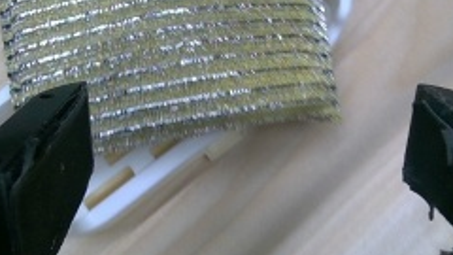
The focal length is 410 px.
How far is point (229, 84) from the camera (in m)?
0.142
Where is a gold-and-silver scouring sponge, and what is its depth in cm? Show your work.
Location: (167, 19)
Edges: (4, 54), (320, 0)
Apparent size = sqrt((320 - 4)^2 + (54 - 0)^2) = 321 px
Real size: about 11.7 cm
Distance from the camera = focal length * real size / apparent size = 410 * 11.7 / 321 = 14.9 cm
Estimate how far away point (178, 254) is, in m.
0.161
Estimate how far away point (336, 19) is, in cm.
16.3
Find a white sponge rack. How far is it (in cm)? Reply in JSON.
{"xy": [129, 189], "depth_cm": 15.5}
